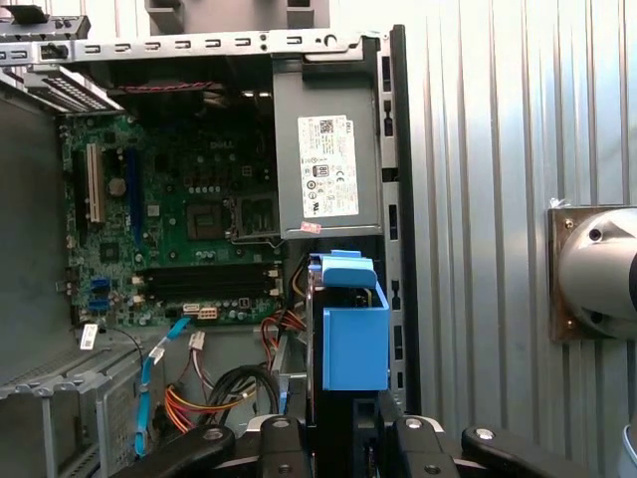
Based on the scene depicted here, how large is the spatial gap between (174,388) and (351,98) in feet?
1.153

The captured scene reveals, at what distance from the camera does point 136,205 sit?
437mm

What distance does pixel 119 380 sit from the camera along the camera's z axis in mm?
356

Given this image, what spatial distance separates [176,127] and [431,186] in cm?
30.2

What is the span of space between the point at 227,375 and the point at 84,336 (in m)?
0.147

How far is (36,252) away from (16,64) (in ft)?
0.625

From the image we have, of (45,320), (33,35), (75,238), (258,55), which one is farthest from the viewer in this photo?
(75,238)

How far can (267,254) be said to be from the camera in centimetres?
44.4

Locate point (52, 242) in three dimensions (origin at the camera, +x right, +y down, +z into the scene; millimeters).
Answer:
(-288, -2, 421)

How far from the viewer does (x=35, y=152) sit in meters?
0.403

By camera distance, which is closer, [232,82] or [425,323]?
[232,82]

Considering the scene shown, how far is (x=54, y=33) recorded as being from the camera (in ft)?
1.055

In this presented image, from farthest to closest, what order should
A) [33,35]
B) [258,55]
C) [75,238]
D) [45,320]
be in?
[75,238] → [45,320] → [33,35] → [258,55]

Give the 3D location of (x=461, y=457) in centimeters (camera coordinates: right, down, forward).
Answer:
(3.8, 5.6, 10.3)

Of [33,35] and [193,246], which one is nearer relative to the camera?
[33,35]

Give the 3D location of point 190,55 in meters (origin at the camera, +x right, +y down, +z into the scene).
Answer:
(-0.094, -0.138, 0.286)

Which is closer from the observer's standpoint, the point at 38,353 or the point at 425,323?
the point at 38,353

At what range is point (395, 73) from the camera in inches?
11.57

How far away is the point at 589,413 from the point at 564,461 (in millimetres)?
496

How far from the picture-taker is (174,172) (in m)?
0.437

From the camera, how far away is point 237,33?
28.7 cm

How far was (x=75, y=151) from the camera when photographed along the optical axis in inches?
16.97

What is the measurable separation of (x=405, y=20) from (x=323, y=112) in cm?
24.8
